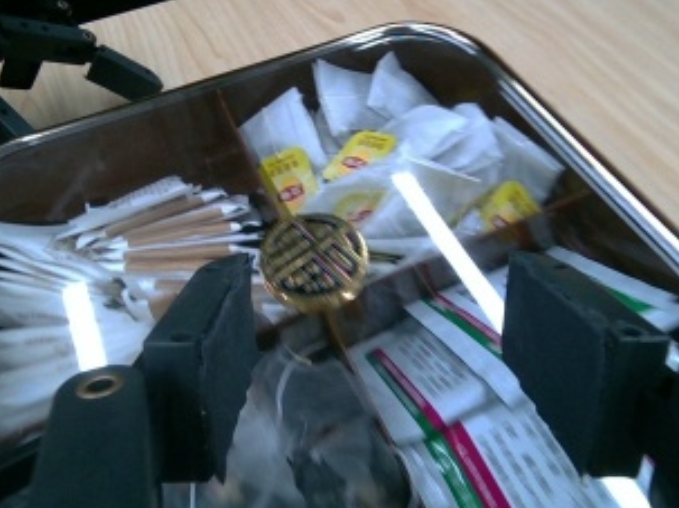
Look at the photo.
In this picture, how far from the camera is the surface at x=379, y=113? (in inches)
About 9.5 inches from the camera.

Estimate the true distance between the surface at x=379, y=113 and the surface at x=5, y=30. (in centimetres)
They're about 18.7 centimetres apart.

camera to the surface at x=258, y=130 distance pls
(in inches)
Its depth is about 9.5 inches.

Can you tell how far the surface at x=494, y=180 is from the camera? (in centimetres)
Approximately 21.6 centimetres.

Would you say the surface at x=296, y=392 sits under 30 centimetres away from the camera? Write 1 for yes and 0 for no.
1

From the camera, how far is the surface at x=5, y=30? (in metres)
It's 0.234 metres away.

